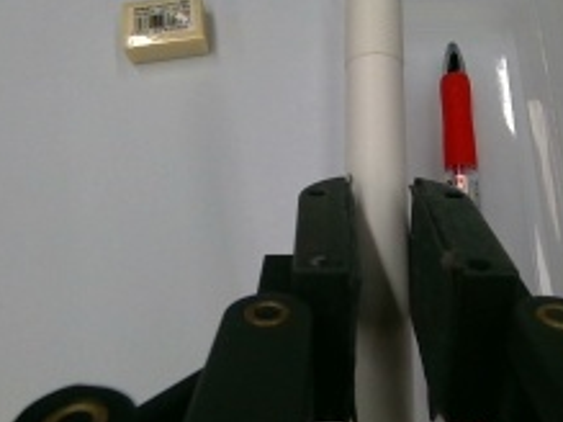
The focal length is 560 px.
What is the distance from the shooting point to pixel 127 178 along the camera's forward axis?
21.8 centimetres

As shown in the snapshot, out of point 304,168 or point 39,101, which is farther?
point 39,101

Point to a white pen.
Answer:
(371,93)

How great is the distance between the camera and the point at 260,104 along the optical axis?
8.74 inches

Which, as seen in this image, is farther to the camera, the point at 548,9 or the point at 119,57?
the point at 119,57

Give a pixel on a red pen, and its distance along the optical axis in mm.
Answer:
(456, 117), 200 mm

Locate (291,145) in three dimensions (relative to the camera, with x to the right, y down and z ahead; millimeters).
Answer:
(4, -25, 215)

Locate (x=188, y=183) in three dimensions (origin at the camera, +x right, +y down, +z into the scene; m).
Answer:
(-0.034, -0.010, 0.215)

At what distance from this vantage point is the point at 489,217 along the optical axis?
0.198 m

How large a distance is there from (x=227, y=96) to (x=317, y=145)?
1.67 inches

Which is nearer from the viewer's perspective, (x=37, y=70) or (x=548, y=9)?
(x=548, y=9)

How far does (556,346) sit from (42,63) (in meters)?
0.235

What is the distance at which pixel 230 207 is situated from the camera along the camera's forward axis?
0.210m

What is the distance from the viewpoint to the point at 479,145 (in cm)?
20.8

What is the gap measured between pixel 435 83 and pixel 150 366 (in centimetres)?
14.9

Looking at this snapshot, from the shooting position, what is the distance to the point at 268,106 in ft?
0.727

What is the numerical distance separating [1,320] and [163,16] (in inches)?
5.04

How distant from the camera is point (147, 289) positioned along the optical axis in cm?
20.3

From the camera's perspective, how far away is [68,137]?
22.6 centimetres
